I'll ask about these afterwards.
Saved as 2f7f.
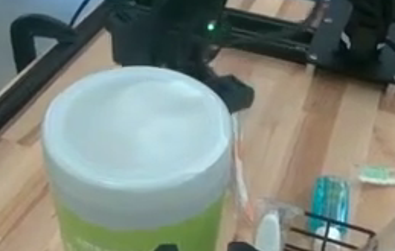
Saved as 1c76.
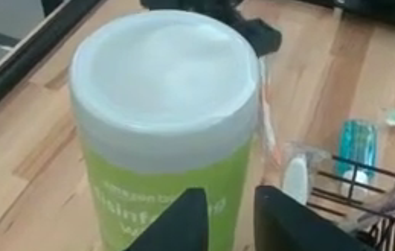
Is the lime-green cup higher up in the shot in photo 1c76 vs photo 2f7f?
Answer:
yes
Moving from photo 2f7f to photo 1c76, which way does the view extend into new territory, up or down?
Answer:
down
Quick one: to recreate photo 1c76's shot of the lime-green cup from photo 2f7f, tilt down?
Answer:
yes
